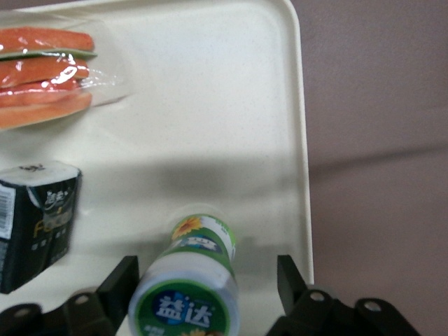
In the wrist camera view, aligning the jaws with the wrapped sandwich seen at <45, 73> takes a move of 95mm to the left and 107mm up.
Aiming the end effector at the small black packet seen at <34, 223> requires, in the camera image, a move up.
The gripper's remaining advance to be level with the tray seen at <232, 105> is 48mm.
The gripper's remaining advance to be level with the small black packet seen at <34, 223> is 12mm.
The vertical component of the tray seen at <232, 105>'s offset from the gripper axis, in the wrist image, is 93mm up.
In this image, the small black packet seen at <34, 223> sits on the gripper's left.
